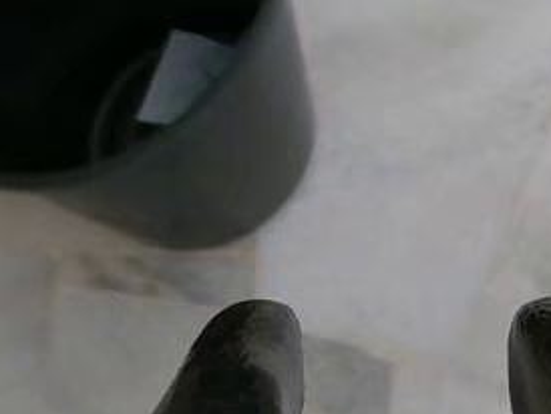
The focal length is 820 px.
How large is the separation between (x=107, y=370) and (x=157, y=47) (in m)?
0.307

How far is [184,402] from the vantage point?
68 millimetres

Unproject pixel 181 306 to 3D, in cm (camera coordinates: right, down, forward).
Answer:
(-8.5, 9.0, 72.5)

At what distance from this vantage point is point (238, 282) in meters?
0.719

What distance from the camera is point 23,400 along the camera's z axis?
74.0 cm

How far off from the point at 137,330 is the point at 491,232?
32.3 cm

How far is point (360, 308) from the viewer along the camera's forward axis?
690mm

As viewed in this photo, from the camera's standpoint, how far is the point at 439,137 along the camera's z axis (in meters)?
0.717

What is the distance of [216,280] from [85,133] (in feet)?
0.599

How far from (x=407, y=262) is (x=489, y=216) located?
8.0 centimetres

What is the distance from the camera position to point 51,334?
75.0 centimetres

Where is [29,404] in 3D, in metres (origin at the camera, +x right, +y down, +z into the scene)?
(-0.227, 0.182, 0.737)

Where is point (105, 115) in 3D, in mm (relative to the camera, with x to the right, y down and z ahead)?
(-160, -85, 771)

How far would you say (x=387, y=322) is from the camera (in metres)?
0.682

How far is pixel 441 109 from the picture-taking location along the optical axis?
72.3 centimetres

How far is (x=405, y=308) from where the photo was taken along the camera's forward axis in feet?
2.240

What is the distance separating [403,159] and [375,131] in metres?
0.037
